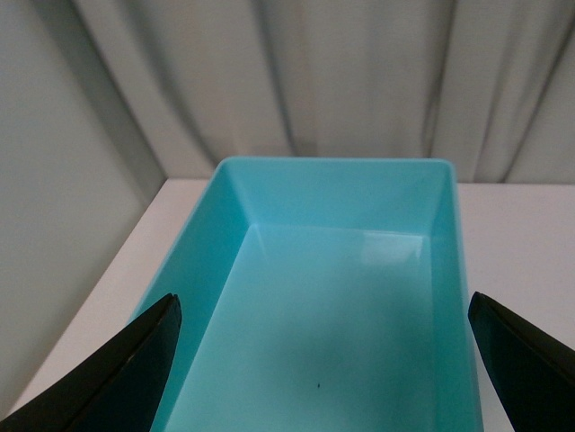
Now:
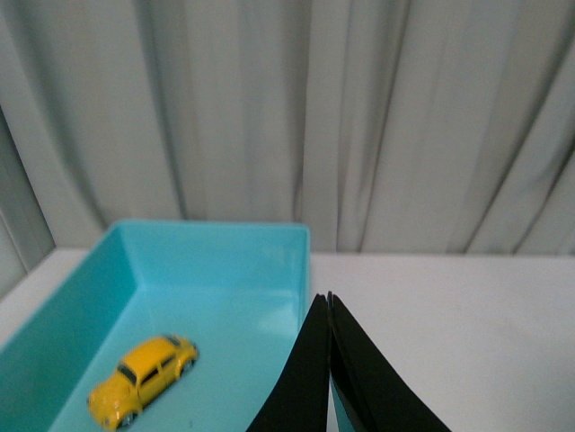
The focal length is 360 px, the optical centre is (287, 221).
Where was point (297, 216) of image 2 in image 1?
[427, 140]
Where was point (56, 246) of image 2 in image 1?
[165, 177]
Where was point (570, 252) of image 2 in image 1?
out of view
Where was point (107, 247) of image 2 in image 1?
[218, 189]
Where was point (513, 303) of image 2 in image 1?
out of view
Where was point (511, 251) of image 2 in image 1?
out of view
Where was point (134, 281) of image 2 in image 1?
[246, 219]
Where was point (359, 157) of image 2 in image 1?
[532, 58]
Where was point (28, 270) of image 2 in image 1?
[145, 204]
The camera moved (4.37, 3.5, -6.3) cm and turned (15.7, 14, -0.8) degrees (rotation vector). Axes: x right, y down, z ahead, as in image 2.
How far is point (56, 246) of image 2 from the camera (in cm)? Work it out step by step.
Same point in image 1: (165, 177)
Lens distortion: small
Corrected for the turn = (165, 177) rotated by (-15.7, -14, 0.8) degrees = (55, 275)
Parallax in y = 275 - 246 = 29 px
Pixels from centre = 275 - 221 = 54 px
Depth = (focal length · move down - pixels from centre · move ahead) / parallax = (360 · 3.5 - 54 · (-6.3)) / 29 = (1260 - (-340.2)) / 29 = 1600.2 / 29 = 55.2 cm
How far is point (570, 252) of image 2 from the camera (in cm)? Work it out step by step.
Same point in image 1: out of view, so can't triangulate
Depth by eye ≈ 54.6 cm
